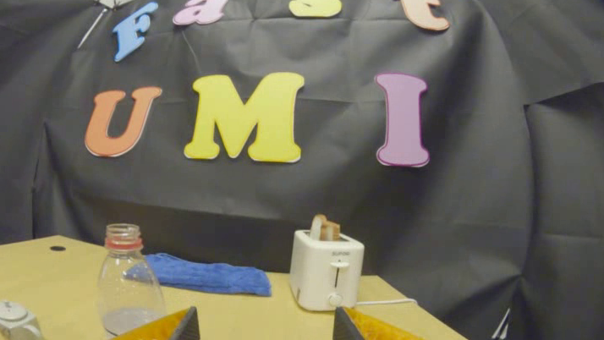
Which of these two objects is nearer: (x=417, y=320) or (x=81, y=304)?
(x=81, y=304)

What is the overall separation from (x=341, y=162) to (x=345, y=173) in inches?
1.38

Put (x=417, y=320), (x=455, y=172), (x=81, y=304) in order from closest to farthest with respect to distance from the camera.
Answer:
1. (x=81, y=304)
2. (x=417, y=320)
3. (x=455, y=172)

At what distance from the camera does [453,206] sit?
0.699 m

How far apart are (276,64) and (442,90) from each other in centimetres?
51.4

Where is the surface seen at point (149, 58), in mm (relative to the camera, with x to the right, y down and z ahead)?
(-528, -490, 839)

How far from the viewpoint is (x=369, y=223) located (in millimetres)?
729

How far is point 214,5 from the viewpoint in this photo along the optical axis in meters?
0.894

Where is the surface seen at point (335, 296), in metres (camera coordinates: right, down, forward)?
(0.071, 0.267, 0.477)

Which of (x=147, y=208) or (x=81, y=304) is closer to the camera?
(x=81, y=304)

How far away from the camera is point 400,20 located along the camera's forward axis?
81.0 centimetres

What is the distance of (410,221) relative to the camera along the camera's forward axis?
71.4cm

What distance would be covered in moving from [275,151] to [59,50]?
1.087m

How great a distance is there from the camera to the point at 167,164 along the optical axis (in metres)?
0.783

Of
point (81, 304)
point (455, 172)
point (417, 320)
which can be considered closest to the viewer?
point (81, 304)

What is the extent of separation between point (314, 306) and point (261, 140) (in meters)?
0.517

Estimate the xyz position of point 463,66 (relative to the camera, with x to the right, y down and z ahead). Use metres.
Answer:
(0.540, -0.407, 0.752)

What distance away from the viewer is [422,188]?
72.1cm

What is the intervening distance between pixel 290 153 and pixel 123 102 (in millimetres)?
612

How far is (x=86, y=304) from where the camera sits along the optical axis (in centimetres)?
32.6

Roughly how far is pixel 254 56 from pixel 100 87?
60.2 cm

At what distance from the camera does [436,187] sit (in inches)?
28.13

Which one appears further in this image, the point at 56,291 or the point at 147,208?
the point at 147,208
